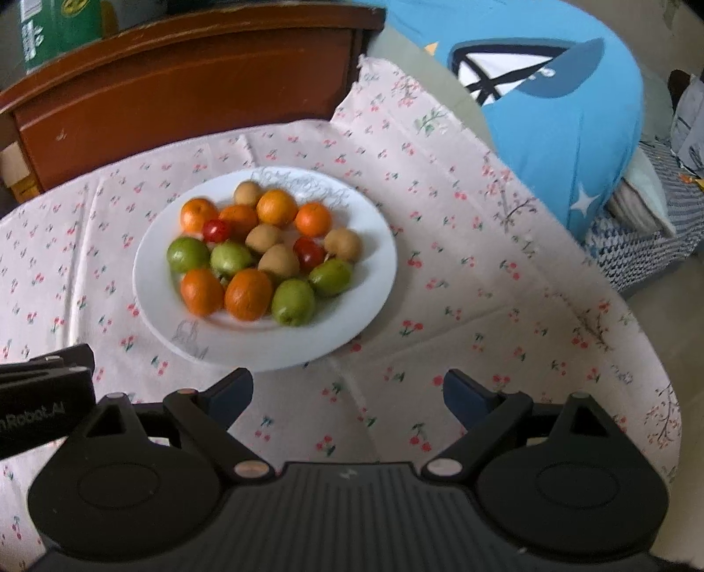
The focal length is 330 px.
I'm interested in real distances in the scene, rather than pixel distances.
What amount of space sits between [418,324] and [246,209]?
153mm

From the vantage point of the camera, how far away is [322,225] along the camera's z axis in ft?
0.800

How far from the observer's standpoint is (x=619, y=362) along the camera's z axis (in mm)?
180

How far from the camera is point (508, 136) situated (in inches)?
7.52

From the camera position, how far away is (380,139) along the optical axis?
1.077 feet

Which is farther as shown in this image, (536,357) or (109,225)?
(109,225)

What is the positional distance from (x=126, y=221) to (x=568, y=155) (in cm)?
36.6

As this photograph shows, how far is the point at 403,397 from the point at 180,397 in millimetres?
139

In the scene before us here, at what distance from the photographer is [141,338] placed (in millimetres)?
194

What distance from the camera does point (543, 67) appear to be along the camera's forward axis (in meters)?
0.144

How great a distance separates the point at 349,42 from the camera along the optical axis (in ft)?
0.996

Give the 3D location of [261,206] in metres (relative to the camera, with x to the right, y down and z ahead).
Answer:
(-0.066, -0.068, 0.237)

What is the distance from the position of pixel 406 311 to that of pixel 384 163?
18.2cm

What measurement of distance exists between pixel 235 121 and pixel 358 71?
166 millimetres

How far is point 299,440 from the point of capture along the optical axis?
0.169 meters

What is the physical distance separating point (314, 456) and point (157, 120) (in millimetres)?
378

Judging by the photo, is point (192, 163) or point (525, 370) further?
point (192, 163)

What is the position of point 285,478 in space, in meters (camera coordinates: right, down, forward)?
(-0.012, 0.034, 0.053)

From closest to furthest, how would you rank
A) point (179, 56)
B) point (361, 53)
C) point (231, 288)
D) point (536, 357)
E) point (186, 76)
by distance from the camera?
point (231, 288) < point (536, 357) < point (179, 56) < point (186, 76) < point (361, 53)

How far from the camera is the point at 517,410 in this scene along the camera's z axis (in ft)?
0.245

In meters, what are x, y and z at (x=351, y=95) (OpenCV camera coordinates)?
(0.004, -0.245, 0.347)

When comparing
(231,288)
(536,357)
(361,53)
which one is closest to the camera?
(231,288)

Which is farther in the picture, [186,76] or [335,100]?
[335,100]
